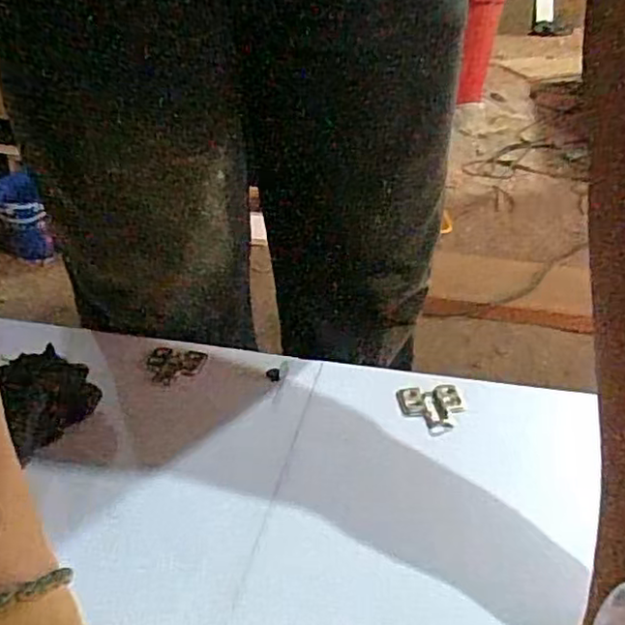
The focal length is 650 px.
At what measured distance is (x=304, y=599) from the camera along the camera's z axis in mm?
396

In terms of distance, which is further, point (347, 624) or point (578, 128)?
point (578, 128)

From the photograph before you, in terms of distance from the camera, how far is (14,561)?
26.8cm

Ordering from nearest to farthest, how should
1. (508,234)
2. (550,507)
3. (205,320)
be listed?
(550,507) → (205,320) → (508,234)

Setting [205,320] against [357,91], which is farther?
[205,320]

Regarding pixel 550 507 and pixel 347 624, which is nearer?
pixel 347 624

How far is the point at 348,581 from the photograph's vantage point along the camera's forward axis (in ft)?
1.339

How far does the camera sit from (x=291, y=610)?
0.388m

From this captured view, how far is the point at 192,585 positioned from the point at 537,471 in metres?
0.291

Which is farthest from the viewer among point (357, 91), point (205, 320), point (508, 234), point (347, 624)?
point (508, 234)

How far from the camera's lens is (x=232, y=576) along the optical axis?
15.74 inches

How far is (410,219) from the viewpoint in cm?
65.4

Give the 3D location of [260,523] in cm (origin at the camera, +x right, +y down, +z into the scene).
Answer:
(-3.5, 14.4, 43.6)

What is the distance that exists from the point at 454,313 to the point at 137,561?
3.774ft

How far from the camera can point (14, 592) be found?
259 mm

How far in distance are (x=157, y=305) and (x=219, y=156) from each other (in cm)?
15.0

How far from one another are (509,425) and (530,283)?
144.6cm

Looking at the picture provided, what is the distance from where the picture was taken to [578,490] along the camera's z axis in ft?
1.666

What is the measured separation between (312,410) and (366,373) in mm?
64

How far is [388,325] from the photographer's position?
2.400 feet

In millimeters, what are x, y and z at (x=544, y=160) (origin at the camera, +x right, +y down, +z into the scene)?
(877, -575, 2487)

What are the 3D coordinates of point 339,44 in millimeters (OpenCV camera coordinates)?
(22, -224, 549)

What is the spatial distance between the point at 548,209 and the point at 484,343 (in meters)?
1.081
